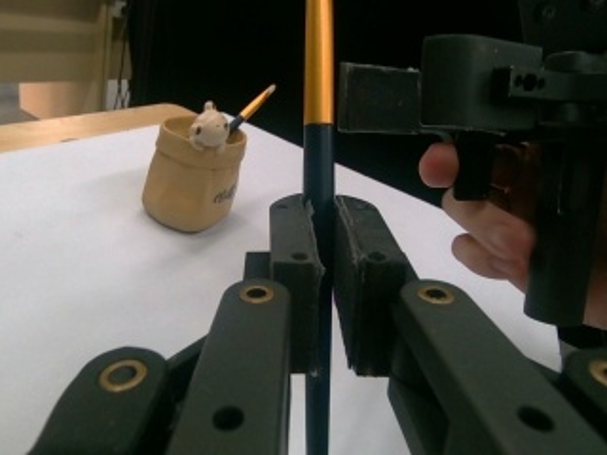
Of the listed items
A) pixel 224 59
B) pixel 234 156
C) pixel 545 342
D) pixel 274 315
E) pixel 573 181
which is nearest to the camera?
pixel 274 315

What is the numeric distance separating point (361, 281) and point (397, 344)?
0.54 inches

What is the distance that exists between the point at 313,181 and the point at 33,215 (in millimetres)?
291

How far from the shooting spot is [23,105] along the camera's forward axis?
2092mm

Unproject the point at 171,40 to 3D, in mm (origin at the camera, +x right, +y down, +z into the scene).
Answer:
(-445, -630, 1358)

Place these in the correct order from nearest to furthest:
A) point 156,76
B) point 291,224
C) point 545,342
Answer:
point 291,224 → point 545,342 → point 156,76

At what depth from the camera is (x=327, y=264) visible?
9.7cm

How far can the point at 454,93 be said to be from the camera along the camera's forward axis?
0.12m

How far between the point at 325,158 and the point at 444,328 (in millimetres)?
48

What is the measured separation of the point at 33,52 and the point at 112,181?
59.30 inches

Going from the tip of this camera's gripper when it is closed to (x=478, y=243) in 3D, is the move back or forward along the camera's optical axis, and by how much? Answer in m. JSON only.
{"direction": "forward", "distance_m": 0.095}

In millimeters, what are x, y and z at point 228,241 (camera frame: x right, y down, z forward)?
(-65, 12, 350)

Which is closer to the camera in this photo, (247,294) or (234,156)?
(247,294)

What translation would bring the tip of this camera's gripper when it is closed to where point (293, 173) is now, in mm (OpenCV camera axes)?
(-17, -75, 404)

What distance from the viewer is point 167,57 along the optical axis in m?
1.40

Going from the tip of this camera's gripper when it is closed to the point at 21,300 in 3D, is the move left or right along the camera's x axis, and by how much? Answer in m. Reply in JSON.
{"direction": "left", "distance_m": 0.170}

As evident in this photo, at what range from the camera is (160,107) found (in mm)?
648

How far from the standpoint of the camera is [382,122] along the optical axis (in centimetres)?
16.9

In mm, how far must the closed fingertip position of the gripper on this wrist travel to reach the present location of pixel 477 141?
105

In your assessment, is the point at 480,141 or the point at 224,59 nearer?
the point at 480,141

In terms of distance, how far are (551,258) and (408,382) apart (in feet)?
0.47

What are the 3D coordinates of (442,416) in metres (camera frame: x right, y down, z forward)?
(0.023, 0.031, 0.070)

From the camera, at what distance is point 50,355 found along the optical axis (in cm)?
20.9

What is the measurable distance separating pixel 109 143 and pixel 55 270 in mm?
222

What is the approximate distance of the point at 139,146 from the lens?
0.46 meters

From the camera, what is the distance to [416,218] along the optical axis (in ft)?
1.65
